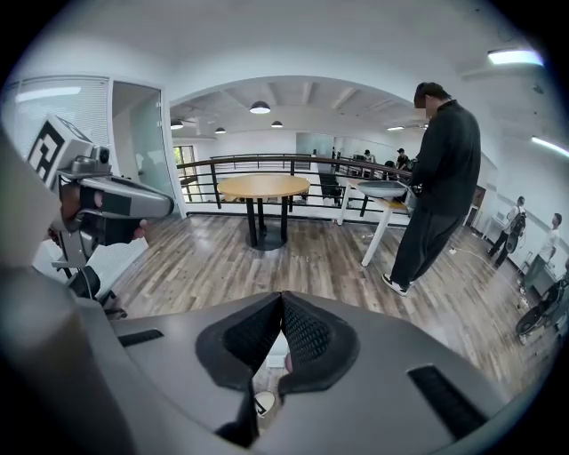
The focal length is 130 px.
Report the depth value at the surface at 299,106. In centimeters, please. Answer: About 465.3 cm.
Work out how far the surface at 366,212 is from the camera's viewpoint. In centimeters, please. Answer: About 225.6 cm.
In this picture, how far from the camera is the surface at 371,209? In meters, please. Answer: About 2.189 m.
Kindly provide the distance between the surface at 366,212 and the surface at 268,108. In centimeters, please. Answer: About 324.0 cm.
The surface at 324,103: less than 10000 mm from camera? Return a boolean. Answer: True
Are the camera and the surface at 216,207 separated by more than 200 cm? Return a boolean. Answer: True
